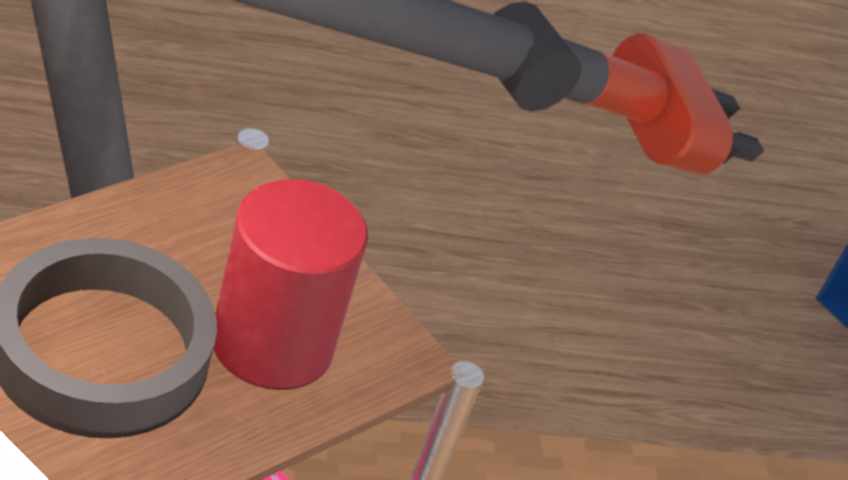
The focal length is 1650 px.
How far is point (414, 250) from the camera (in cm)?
265.7
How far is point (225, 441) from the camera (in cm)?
71.5
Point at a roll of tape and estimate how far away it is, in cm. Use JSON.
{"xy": [90, 399], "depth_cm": 68.3}
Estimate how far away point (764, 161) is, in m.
3.05
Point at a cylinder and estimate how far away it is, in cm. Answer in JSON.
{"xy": [288, 283], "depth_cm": 69.3}
